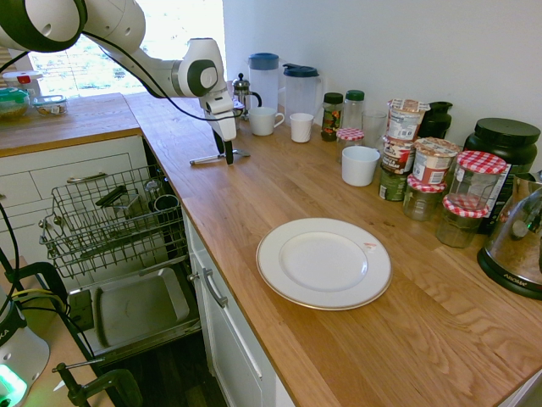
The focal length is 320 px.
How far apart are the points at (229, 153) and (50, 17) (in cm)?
58.5
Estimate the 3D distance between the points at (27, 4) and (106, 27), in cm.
16.6
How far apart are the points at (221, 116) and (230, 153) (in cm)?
13.2
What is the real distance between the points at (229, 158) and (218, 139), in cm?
9.5
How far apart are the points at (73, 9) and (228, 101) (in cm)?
45.9
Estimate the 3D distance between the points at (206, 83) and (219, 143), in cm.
26.8
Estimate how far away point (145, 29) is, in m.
0.614
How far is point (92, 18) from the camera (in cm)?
52.9
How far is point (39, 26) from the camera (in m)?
0.413
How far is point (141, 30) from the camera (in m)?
0.602
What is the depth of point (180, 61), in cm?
77.8
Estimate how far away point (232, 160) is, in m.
0.993
